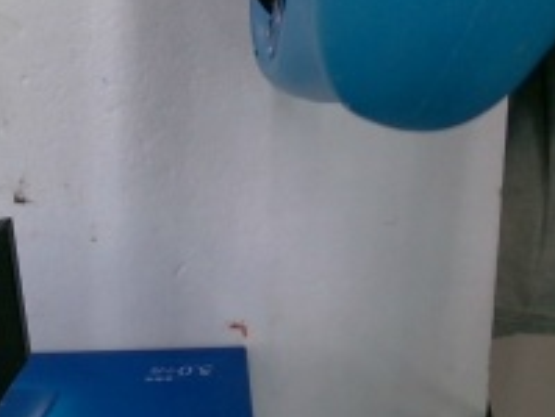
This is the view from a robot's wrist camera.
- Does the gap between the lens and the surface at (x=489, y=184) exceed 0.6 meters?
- No.
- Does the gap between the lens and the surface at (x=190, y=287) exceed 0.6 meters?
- No.
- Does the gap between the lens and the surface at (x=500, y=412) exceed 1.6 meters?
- No.
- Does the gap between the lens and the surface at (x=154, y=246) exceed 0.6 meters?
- No.
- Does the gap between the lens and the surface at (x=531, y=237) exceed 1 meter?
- No.
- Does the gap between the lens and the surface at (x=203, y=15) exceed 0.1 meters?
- Yes.
